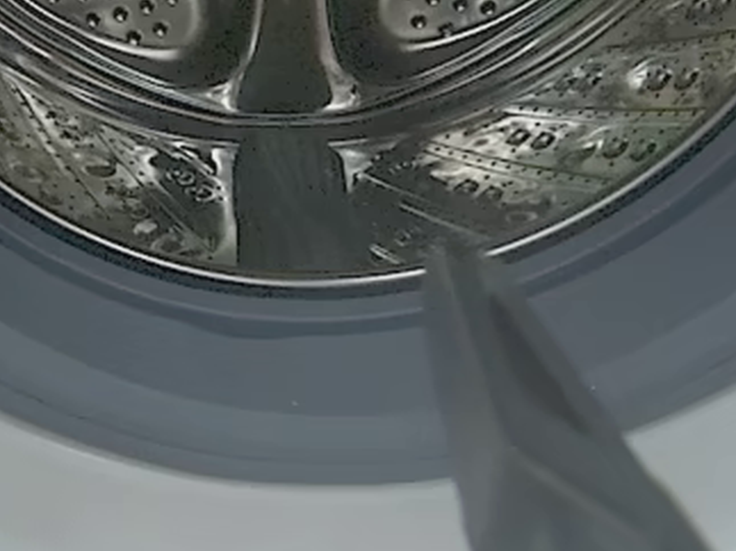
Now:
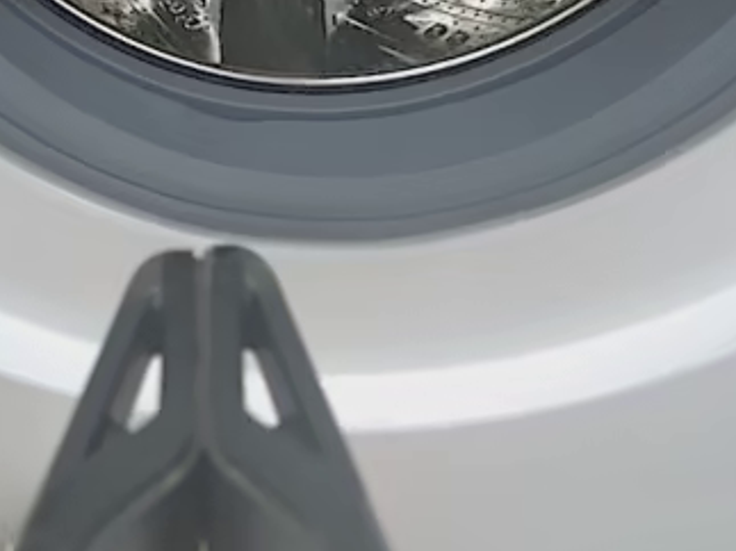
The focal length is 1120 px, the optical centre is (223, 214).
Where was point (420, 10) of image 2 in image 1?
[446, 164]
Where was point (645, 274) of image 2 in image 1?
out of view
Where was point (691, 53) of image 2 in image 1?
out of view
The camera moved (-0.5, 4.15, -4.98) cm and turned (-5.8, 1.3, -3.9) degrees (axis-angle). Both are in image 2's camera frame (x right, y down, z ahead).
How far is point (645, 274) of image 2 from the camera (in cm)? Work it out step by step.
In image 1: out of view, so can't triangulate
Depth by eye ≈ 40.4 cm
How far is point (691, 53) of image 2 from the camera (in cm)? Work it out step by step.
In image 1: out of view, so can't triangulate
Depth by eye ≈ 35.1 cm
